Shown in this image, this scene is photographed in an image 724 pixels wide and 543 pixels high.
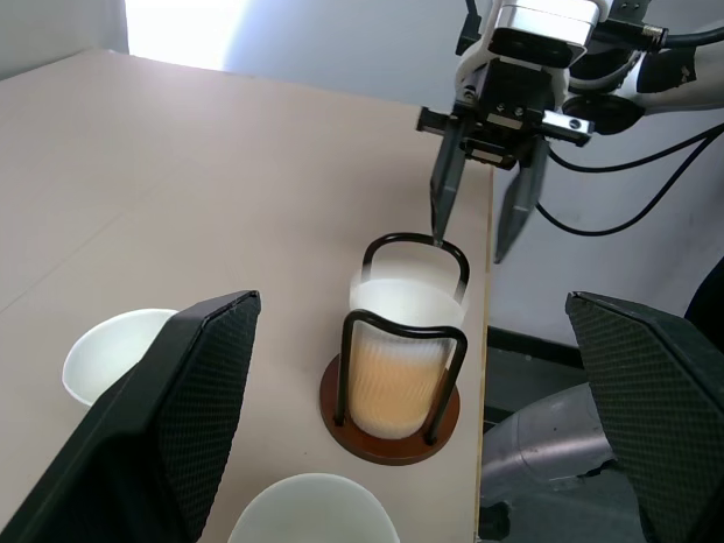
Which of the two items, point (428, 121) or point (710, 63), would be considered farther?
point (710, 63)

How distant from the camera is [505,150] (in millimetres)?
263

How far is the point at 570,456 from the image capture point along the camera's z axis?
1.540ft

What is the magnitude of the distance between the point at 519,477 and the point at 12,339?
525 mm

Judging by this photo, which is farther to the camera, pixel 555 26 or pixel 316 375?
pixel 316 375

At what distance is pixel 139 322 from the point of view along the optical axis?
282mm

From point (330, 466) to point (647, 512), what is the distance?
0.255 metres

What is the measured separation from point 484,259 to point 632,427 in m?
0.398

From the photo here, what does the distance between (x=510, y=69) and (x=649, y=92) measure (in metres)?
0.228

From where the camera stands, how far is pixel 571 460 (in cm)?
47.0

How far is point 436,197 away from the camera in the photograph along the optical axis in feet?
0.839

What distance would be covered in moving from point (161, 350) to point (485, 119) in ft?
0.730

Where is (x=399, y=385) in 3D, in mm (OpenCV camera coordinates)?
(22, 66, 264)

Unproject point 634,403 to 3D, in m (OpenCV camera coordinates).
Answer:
(0.047, 0.023, 0.078)

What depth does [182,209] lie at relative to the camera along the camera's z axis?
49.2 cm

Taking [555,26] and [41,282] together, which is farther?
[41,282]

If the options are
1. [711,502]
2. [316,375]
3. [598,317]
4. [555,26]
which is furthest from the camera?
[316,375]

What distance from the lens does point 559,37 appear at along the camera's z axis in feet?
0.637

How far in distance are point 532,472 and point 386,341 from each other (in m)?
0.373

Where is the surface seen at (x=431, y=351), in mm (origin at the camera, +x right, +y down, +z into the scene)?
(38, 44, 249)

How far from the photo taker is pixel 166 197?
50.6cm

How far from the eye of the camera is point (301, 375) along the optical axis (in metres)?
0.351

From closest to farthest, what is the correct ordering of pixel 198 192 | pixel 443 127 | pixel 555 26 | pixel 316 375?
pixel 555 26 < pixel 443 127 < pixel 316 375 < pixel 198 192
